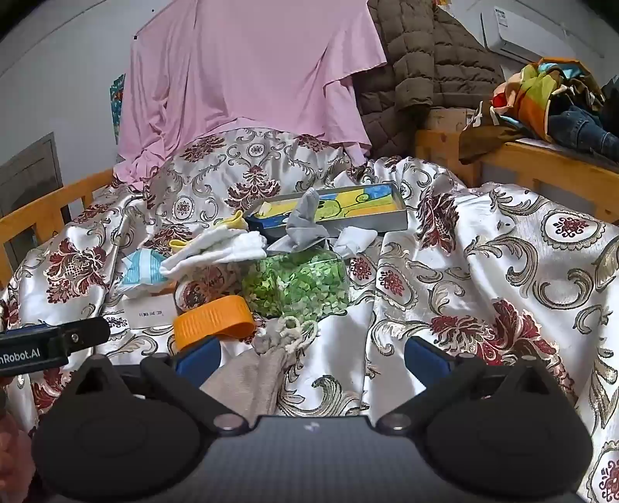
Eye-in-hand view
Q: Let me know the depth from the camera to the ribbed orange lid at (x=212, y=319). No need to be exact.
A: Around 12 inches.
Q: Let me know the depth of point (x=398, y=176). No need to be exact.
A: Around 28 inches.
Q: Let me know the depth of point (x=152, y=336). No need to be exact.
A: Around 12 inches.
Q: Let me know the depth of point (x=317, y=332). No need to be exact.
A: Around 12 inches.
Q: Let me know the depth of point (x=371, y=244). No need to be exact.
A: Around 19 inches.
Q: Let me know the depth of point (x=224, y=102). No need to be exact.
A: Around 41 inches.
